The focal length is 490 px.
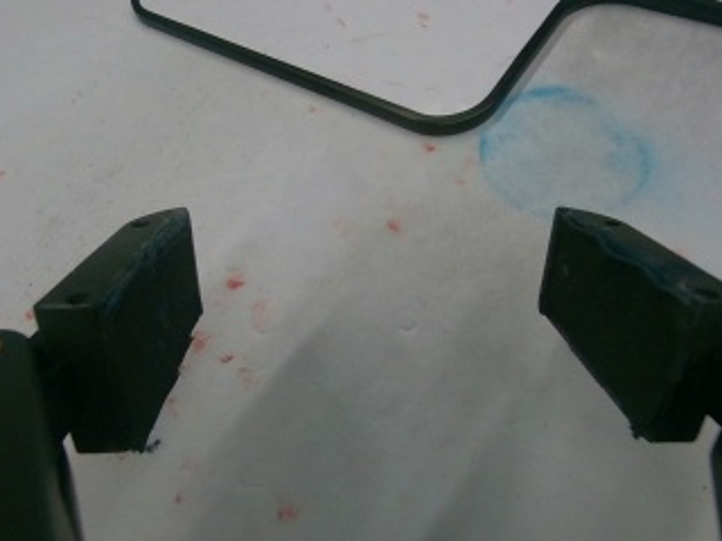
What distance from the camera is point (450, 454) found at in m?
0.10

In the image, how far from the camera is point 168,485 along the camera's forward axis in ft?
0.35

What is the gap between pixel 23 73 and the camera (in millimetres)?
187

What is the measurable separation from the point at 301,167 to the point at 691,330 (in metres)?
0.11

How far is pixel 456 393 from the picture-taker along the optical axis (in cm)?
11.0

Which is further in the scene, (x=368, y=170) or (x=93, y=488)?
(x=368, y=170)

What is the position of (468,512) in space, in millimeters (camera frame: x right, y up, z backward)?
(22, -49, -99)

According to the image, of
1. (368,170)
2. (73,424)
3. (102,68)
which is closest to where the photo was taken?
(73,424)

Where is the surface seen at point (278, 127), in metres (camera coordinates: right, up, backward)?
(-0.026, 0.046, -0.155)

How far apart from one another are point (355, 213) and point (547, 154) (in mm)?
57

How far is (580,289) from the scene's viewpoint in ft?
0.31

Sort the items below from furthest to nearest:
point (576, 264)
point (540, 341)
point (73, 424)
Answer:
1. point (540, 341)
2. point (576, 264)
3. point (73, 424)

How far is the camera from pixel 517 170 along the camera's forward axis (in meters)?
0.14

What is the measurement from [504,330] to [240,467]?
68 mm

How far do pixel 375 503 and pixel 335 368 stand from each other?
1.21 inches

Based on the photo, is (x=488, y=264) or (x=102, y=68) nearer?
(x=488, y=264)

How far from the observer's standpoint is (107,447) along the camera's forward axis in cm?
7.4

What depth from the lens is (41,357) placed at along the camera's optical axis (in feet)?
0.23

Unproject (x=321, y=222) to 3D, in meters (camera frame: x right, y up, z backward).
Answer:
(-0.011, 0.014, -0.136)

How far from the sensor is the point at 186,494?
0.347 ft

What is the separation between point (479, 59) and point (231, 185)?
0.09m

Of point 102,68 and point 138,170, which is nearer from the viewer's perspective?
point 138,170

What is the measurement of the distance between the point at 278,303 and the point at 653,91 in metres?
0.12
